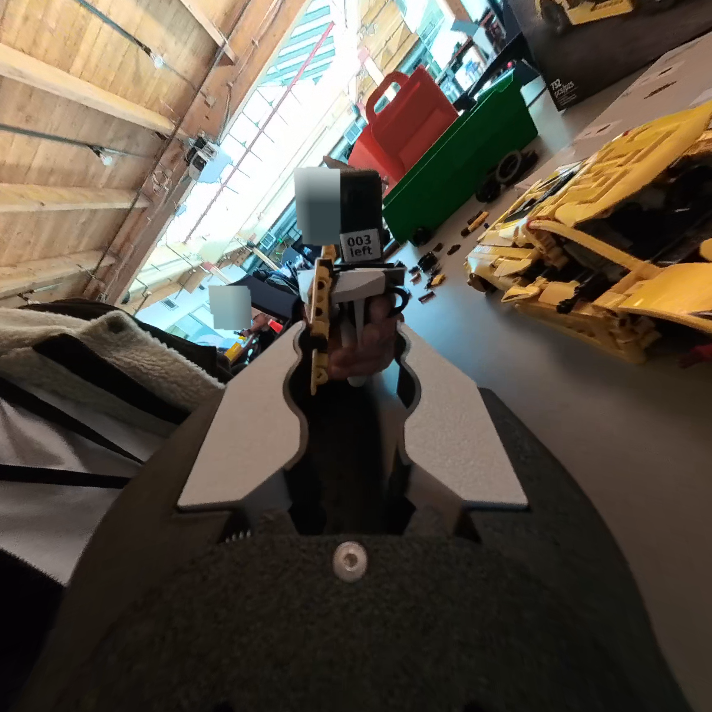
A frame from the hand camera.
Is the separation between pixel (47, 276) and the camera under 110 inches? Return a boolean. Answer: False
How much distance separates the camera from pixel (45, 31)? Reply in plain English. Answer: Relative to the camera, pixel (45, 31) sits at a depth of 2416 millimeters.
